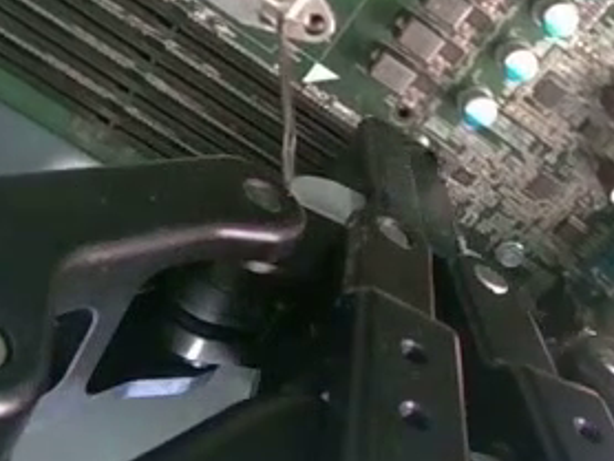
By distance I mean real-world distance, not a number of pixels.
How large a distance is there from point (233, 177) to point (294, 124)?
11.8 centimetres

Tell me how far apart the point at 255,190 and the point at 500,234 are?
14.6 centimetres

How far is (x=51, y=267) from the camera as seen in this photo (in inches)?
3.26

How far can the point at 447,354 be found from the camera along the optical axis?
95mm

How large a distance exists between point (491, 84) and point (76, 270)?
6.20 inches

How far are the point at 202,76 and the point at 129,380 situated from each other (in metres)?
0.13

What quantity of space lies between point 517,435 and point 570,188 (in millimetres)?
155

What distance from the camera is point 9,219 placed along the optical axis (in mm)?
86

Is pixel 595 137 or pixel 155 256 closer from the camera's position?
pixel 155 256

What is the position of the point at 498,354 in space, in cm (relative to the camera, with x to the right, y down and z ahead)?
(2.3, 1.5, 10.5)

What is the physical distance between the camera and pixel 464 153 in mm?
232

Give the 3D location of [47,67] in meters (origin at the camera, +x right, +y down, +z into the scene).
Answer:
(-0.065, -0.041, 0.220)

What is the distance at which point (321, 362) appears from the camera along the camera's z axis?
3.81 inches

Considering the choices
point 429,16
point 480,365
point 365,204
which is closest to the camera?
point 480,365

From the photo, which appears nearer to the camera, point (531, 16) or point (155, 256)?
point (155, 256)

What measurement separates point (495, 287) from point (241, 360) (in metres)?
0.04

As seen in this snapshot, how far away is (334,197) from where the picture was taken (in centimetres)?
13.4

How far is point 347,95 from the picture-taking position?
22.4 centimetres

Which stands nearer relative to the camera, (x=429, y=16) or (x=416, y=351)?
(x=416, y=351)

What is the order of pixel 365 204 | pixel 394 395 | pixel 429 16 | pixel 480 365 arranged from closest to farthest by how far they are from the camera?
1. pixel 394 395
2. pixel 480 365
3. pixel 365 204
4. pixel 429 16

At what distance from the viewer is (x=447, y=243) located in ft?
0.43

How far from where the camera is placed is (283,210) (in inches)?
4.38

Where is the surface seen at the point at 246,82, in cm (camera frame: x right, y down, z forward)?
(-1.5, -3.8, 22.2)
